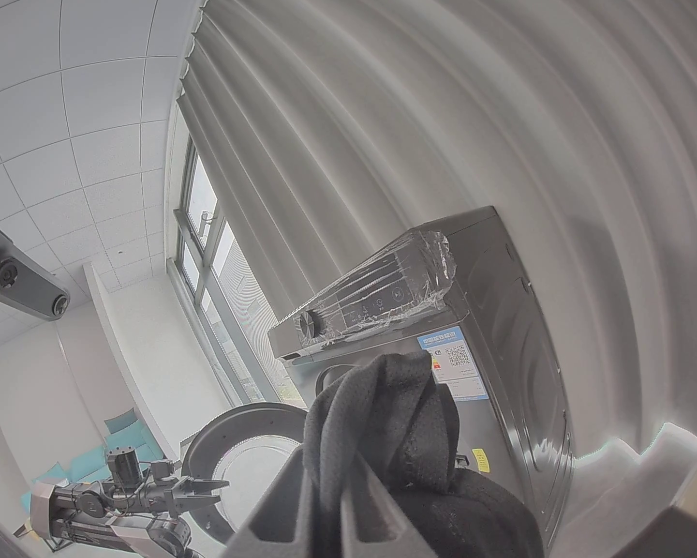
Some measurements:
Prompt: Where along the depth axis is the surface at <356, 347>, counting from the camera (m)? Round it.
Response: Depth: 0.43 meters.

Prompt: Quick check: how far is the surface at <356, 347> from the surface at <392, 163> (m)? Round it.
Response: It comes to 0.58 meters.

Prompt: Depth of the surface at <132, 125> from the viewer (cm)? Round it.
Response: 148 centimeters.

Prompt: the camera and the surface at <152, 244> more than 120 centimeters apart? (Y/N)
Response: Y

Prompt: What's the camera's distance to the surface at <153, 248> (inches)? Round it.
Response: The depth is 121 inches.

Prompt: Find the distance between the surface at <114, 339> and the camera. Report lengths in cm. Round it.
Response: That's 222 centimeters.

